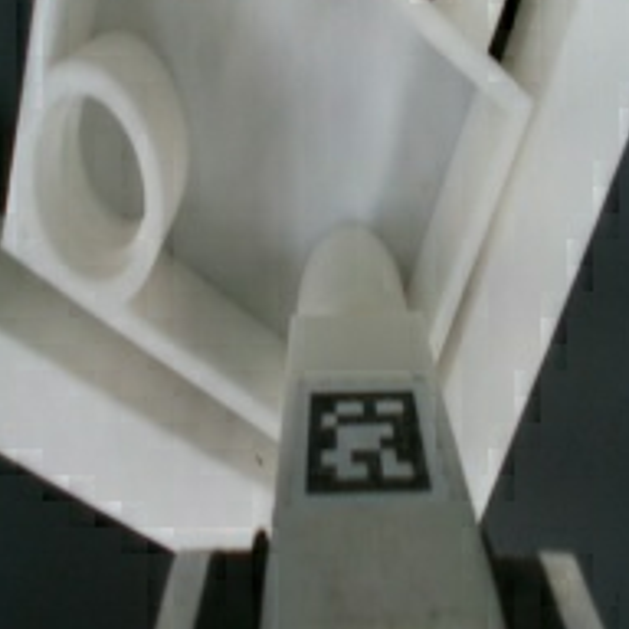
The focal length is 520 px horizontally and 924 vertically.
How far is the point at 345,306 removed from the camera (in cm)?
13.1

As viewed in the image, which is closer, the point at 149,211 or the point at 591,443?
the point at 149,211

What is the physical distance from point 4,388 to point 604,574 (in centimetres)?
19.3

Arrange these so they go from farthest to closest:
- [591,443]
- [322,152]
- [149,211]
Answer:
[591,443] → [322,152] → [149,211]

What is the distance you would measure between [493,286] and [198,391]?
3.21 inches

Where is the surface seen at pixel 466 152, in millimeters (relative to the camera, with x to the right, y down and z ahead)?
(41, -24, 137)

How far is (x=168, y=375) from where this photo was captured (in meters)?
0.15

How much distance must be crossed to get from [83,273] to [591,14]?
0.400 feet

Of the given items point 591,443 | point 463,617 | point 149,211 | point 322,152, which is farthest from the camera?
point 591,443

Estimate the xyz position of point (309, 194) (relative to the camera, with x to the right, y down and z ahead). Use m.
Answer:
(-0.001, -0.019, 0.149)

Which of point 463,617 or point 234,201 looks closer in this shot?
point 463,617

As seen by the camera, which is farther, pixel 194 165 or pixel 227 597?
pixel 194 165

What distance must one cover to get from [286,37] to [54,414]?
0.08 meters

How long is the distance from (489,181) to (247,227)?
0.225ft

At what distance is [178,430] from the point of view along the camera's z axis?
0.14 metres

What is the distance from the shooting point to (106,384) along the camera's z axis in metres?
0.14

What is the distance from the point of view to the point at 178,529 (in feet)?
0.48

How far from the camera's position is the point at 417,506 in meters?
0.07

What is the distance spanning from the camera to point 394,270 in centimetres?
14.7

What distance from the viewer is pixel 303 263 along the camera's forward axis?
15.4 cm

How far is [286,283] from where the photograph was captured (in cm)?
15.6

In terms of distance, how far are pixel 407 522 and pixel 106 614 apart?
0.496 ft

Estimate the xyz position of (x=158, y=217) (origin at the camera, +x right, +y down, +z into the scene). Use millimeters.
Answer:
(-37, -13, 124)
